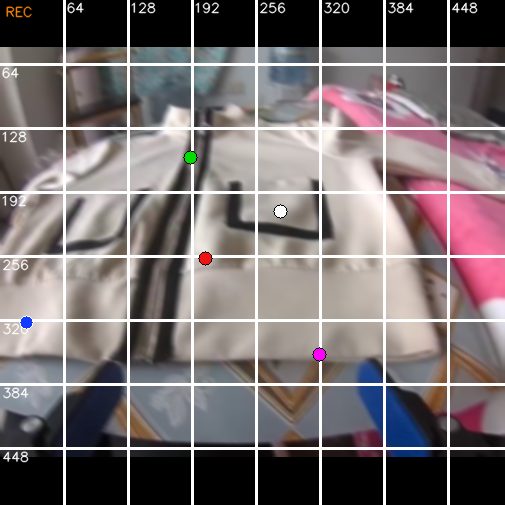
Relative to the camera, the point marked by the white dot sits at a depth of 30.0 centimetres.
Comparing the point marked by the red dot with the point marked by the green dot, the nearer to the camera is the point marked by the red dot.
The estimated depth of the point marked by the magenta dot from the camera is 18.0 centimetres.
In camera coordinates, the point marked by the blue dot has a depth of 20.0 centimetres.
